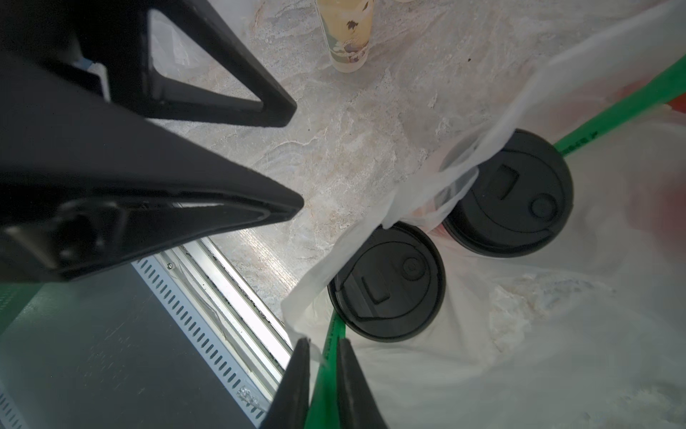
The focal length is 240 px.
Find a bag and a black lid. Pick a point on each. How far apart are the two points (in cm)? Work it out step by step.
Bag: pixel (553, 337), depth ≈ 31.4 cm
Black lid: pixel (387, 291), depth ≈ 17.6 cm
Difference across the image ≈ 27.1 cm
Depth difference = 31.4 - 17.6 = 13.8 cm
Total distance = √(difference across the image² + depth difference²) = √(27.1² + 13.8²) = 30.4 cm
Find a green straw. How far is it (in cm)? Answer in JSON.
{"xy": [325, 390], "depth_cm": 8.2}
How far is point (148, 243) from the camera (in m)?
0.08
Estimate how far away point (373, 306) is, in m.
0.18
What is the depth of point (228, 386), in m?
0.37
